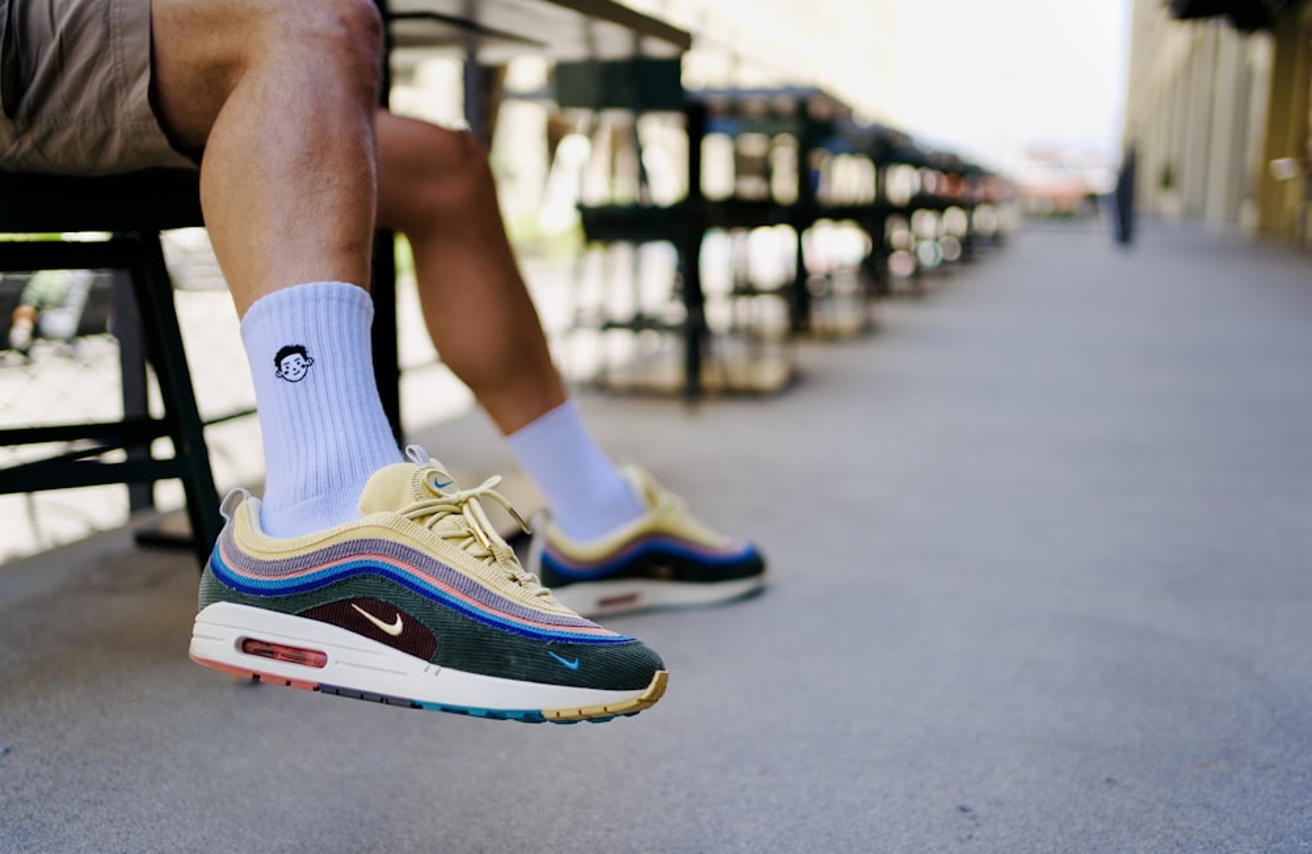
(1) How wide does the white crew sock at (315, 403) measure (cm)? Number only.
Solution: 7.7
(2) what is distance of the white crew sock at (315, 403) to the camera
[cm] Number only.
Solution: 100.4
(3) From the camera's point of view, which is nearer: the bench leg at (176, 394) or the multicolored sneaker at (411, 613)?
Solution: multicolored sneaker
